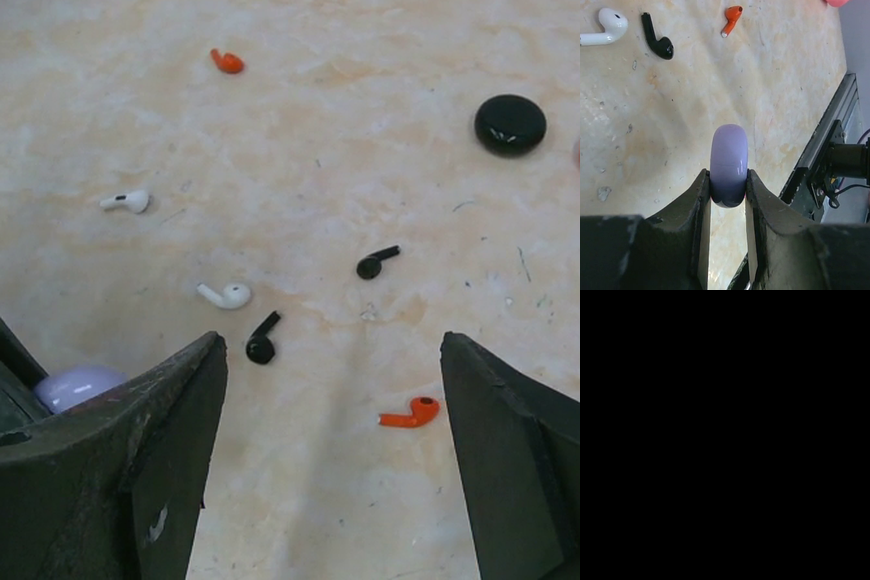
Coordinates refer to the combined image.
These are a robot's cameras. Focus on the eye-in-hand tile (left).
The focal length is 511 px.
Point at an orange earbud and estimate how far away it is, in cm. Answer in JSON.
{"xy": [410, 420], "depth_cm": 26.4}
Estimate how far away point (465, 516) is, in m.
0.247
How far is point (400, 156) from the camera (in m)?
0.355
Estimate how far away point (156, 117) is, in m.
0.376
